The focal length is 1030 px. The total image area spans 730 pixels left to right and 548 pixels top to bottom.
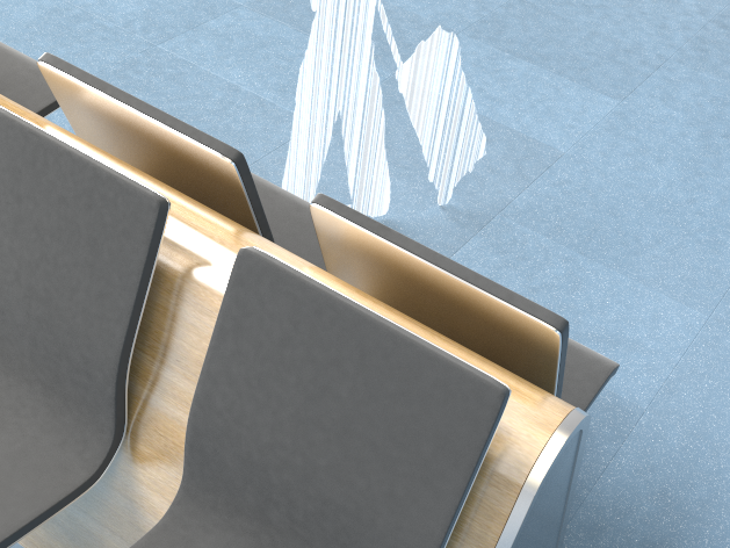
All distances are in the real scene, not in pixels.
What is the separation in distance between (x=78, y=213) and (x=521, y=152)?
7.01 feet

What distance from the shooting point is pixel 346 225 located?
5.70 feet

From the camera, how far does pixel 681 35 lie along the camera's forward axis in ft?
14.8

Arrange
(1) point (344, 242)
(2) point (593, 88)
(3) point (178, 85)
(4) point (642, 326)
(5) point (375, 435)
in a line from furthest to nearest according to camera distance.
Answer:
(2) point (593, 88) > (3) point (178, 85) > (4) point (642, 326) > (1) point (344, 242) > (5) point (375, 435)

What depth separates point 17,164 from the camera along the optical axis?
72.3 inches

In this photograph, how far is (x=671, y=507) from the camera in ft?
8.09

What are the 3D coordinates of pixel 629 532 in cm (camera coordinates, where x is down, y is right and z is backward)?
(61, 63, -240)

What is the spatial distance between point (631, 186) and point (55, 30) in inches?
85.5

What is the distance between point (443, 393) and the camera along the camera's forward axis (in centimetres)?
150

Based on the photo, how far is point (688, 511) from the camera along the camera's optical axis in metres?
2.46

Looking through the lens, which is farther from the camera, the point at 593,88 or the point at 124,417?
the point at 593,88

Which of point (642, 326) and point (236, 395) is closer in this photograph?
point (236, 395)

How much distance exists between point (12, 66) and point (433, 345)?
1.86m

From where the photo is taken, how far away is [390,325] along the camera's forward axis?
1532mm

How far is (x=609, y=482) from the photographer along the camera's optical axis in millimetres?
2507

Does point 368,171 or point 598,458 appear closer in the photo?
point 598,458

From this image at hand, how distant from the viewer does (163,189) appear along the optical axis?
6.26 ft

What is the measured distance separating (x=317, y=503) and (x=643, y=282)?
5.89ft

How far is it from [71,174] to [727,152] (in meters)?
2.74

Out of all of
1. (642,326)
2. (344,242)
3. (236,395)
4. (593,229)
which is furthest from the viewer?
(593,229)

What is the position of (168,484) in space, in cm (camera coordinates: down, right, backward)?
(39, -36, -190)

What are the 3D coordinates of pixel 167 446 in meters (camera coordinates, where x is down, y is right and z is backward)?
(0.31, -0.36, -1.88)

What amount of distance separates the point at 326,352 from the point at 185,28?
273cm
